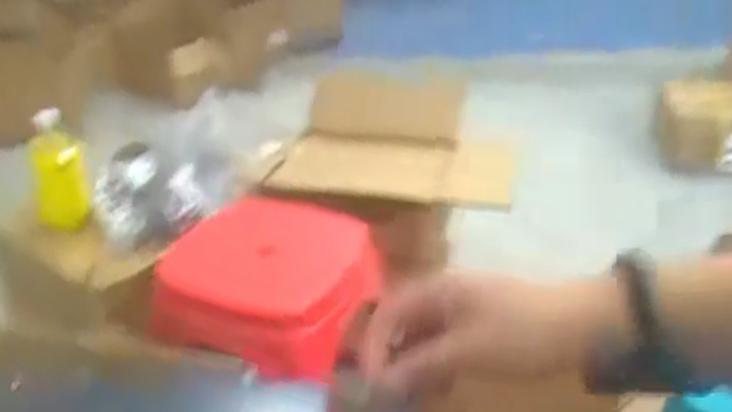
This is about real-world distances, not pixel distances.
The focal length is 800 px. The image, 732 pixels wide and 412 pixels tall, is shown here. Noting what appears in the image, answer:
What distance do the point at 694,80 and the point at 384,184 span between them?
0.992m

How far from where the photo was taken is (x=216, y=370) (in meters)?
0.990

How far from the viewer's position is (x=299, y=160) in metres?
1.660

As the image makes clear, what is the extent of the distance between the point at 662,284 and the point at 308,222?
79.3 cm

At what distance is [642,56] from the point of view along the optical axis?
247.1cm

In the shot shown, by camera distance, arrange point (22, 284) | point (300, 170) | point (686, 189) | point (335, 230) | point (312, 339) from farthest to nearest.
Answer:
point (686, 189) → point (300, 170) → point (22, 284) → point (335, 230) → point (312, 339)

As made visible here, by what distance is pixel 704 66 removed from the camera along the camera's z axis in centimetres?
214.0

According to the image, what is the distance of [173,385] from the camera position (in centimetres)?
98.8

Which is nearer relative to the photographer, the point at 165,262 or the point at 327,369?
the point at 327,369

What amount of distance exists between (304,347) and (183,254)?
0.254m

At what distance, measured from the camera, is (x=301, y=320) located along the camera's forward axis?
41.82 inches

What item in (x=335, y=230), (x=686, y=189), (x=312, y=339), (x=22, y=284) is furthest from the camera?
(x=686, y=189)

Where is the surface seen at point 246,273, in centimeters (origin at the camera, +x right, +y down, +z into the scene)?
(-18.1, 10.2, 120.8)

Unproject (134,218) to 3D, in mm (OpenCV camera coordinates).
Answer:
(-383, 20, 1322)

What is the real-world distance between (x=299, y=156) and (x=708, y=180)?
1122mm

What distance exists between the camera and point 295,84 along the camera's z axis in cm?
288.4

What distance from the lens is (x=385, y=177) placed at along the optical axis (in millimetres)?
1676

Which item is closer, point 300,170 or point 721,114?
point 300,170

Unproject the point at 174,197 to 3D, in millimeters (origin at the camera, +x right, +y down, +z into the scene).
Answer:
(-315, -13, 1319)

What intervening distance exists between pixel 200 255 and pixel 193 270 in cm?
2.8

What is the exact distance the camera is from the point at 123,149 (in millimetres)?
1974

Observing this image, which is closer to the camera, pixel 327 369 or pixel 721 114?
pixel 327 369

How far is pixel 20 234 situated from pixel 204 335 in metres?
0.459
